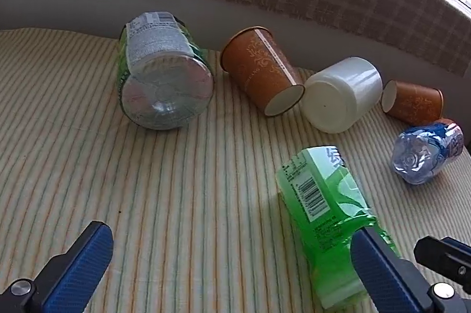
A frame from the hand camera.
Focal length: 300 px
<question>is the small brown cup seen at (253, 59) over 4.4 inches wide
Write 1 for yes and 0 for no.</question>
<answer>0</answer>
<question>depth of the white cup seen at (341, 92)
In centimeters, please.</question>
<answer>28 centimeters</answer>
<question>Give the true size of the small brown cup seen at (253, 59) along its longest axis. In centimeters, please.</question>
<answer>10 centimeters</answer>
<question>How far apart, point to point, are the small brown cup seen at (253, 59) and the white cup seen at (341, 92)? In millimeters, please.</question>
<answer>96 millimeters</answer>
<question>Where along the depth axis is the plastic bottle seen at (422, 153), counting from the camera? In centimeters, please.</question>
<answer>27 centimeters</answer>
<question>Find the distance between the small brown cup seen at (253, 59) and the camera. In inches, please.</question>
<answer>12 inches</answer>
